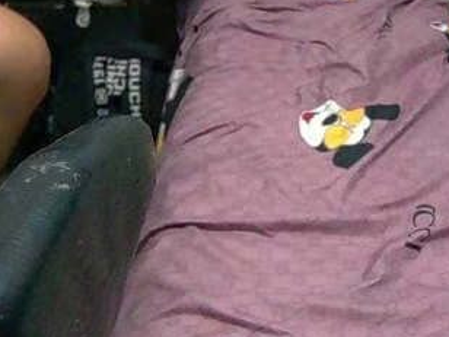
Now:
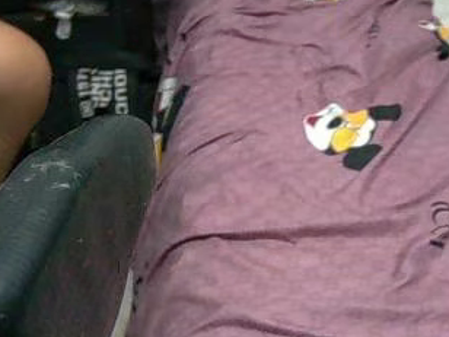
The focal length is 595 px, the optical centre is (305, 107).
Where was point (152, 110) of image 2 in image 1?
[163, 100]
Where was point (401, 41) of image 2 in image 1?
[411, 41]
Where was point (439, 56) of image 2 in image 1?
[448, 58]
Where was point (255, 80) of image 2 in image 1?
[257, 74]
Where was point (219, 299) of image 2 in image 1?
[185, 287]
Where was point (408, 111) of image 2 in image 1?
[407, 112]
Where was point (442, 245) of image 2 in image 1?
[419, 248]
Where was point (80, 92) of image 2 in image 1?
[96, 80]
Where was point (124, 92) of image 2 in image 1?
[138, 81]
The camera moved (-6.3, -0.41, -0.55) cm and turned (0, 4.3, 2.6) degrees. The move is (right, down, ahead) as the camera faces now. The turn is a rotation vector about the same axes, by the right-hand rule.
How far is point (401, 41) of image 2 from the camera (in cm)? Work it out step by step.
Same point in image 1: (411, 41)
Lens distortion: small
Without the rotation = (411, 41) rotated by (0, -4.3, -2.6) degrees = (362, 38)
Disparity in x = 362 − 401 = -39 px
Pixels from centre = 362 − 305 = 57 px
Depth = (focal length × move right − pixels from centre × move ahead) / disparity = (595 × (-6.3) − 57 × (-0.55)) / (-39) = (-3748.5 − (-31.35)) / (-39) = -3717.15 / (-39) = 95.3 cm
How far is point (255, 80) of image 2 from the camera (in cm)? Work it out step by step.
Same point in image 1: (257, 74)
Lens distortion: small
Without the rotation = (257, 74) rotated by (0, -4.3, -2.6) degrees = (210, 77)
Disparity in x = 210 − 255 = -45 px
Pixels from centre = 210 − 305 = -95 px
Depth = (focal length × move right − pixels from centre × move ahead) / disparity = (595 × (-6.3) − (-95) × (-0.55)) / (-45) = (-3748.5 − 52.25) / (-45) = -3800.75 / (-45) = 84.5 cm
